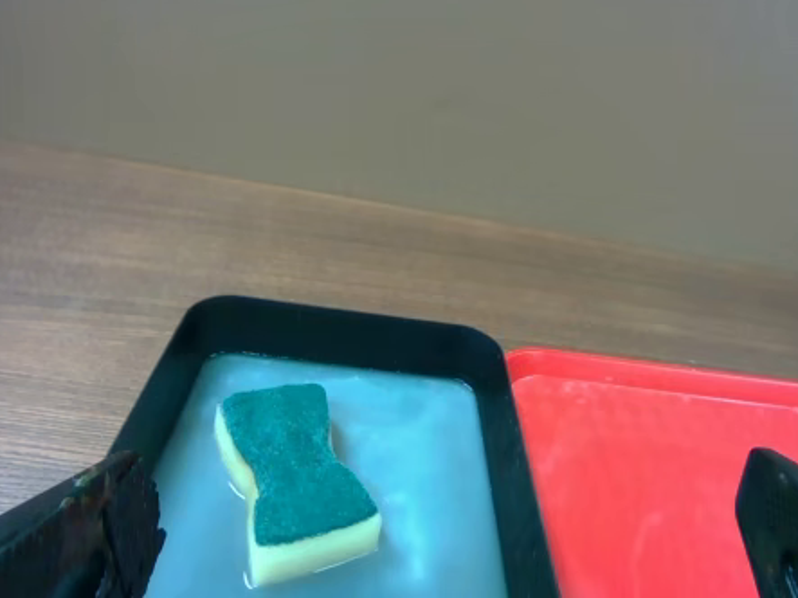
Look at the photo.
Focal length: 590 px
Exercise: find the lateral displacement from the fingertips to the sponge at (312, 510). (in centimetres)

left by 5.7

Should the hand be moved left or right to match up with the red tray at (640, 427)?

right

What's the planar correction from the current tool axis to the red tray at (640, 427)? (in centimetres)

right by 12.5 / down by 18.4

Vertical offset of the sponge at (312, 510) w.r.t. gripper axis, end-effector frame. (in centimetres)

down by 12.6

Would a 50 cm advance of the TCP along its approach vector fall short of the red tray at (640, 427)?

No

